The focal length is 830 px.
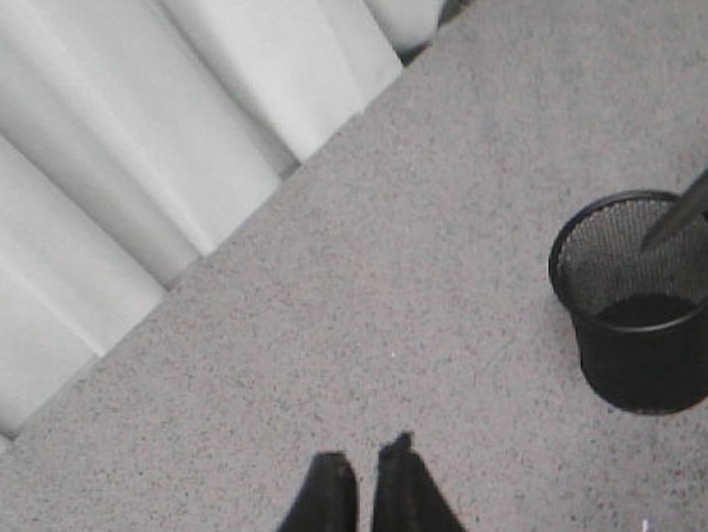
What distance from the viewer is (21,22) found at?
49.0 cm

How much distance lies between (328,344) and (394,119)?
218 mm

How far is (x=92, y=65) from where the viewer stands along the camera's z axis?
1.724 feet

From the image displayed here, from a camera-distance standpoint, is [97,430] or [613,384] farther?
[97,430]

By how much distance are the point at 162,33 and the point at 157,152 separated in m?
0.08

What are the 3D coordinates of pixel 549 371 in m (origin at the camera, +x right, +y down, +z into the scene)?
(0.120, 0.065, 0.513)

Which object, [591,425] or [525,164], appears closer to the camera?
[591,425]

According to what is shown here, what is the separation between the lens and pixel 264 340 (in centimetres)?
60.4

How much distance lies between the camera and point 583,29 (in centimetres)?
68.9

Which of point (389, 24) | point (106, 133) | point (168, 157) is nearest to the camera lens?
point (106, 133)

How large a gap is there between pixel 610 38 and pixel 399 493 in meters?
0.64

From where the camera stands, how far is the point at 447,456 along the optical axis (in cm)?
50.2

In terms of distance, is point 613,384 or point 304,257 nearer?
point 613,384

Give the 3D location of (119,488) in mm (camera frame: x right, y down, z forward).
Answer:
(-158, 150, 567)

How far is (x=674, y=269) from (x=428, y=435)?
175 millimetres

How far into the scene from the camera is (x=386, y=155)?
0.68 meters

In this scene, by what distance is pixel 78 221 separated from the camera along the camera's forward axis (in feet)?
1.90

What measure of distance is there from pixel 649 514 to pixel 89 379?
40.9 cm

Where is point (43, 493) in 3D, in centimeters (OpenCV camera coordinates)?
(-21.5, 15.8, 58.6)

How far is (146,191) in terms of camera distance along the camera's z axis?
0.61 m

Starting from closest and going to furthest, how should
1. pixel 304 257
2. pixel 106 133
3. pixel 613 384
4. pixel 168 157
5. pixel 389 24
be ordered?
pixel 613 384
pixel 106 133
pixel 168 157
pixel 304 257
pixel 389 24

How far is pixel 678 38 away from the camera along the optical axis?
648mm

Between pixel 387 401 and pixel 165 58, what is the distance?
276mm
